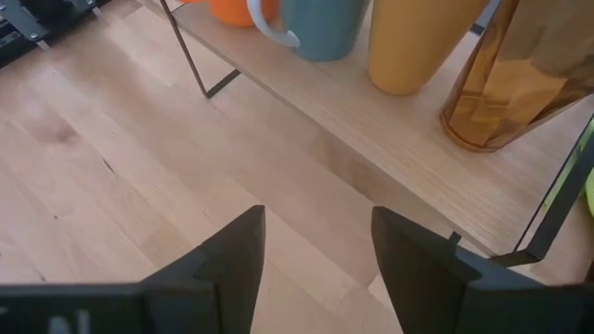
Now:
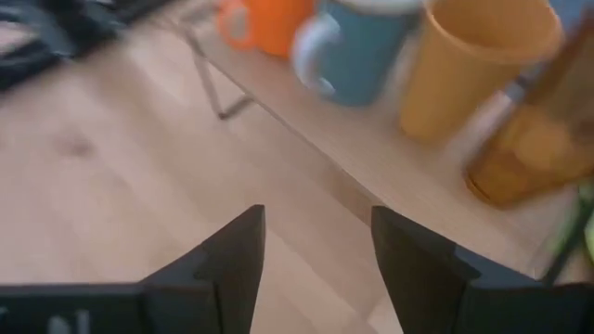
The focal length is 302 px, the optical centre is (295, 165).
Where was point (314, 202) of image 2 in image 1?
[309, 176]
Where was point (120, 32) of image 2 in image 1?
[95, 11]
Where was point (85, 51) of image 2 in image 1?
[60, 34]
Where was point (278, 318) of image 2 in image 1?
[280, 293]
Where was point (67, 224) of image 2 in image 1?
[59, 214]
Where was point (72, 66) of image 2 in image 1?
[48, 51]
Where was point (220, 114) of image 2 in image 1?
[207, 92]
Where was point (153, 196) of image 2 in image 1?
[145, 180]
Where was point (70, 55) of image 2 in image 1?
[43, 39]
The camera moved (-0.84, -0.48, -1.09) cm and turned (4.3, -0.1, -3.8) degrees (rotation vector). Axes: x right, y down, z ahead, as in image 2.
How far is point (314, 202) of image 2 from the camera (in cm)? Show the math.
In image 1: (309, 176)
Lens distortion: small
Without the rotation = (309, 176) rotated by (-4.3, 0.1, 3.8) degrees = (308, 200)
Parallax in x = 308 − 314 = -6 px, too small to triangulate
Depth by eye ≈ 41.8 cm
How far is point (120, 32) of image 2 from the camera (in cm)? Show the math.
In image 1: (95, 11)
Lens distortion: small
Without the rotation = (95, 11) rotated by (-4.3, 0.1, 3.8) degrees = (112, 26)
Parallax in x = 112 − 120 = -8 px, too small to triangulate
Depth by eye ≈ 57.0 cm
